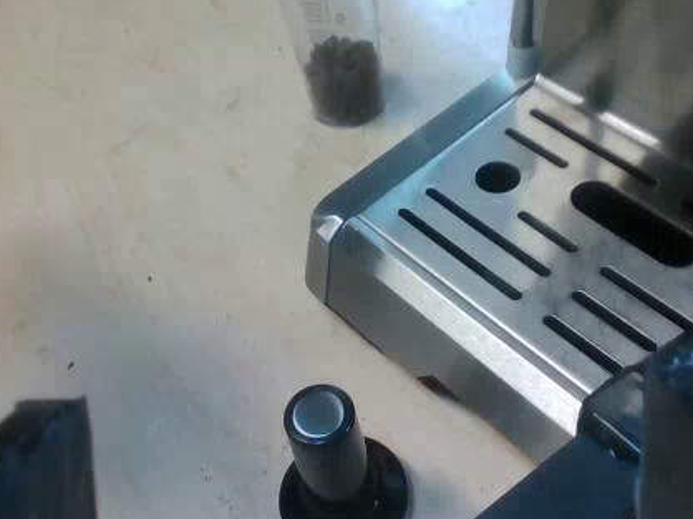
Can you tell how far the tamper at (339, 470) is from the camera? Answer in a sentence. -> That's 35.7 centimetres.
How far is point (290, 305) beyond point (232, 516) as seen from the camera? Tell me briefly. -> 6.2 centimetres.
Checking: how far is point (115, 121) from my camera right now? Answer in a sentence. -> That's 56.6 centimetres.
